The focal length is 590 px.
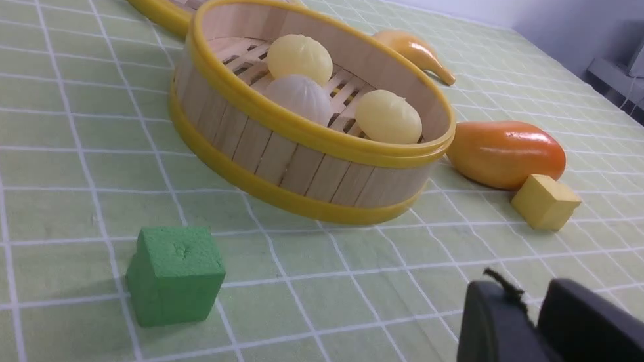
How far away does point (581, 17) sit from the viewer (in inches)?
48.05

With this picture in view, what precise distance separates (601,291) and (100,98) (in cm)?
41.0

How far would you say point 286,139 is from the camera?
37.0 centimetres

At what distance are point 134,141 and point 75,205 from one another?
0.254ft

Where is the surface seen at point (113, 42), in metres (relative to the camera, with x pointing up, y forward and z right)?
(0.114, 0.480, -0.171)

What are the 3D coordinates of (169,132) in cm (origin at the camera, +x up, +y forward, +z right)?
(3.4, 41.1, -10.7)

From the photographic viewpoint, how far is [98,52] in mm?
459

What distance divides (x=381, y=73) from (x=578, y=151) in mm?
325

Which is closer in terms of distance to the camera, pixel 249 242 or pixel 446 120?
pixel 249 242

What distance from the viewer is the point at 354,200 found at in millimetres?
401

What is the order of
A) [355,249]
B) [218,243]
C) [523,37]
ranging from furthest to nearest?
[523,37] → [355,249] → [218,243]

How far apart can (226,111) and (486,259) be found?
0.223 meters

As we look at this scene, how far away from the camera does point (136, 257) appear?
28.3 centimetres

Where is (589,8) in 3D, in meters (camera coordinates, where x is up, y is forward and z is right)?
(0.346, 1.212, 0.532)

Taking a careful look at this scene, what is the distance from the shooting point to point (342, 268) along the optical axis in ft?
1.223

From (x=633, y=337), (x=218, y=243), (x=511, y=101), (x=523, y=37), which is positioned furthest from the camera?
(x=523, y=37)

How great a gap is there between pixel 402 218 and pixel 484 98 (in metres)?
0.365

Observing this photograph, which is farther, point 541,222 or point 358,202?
point 541,222

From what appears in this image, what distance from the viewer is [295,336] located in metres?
0.313

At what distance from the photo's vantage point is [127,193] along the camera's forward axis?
1.133 feet

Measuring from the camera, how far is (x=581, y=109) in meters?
0.891

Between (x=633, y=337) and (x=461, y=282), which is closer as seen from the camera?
(x=633, y=337)

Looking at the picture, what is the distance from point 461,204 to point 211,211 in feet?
0.764
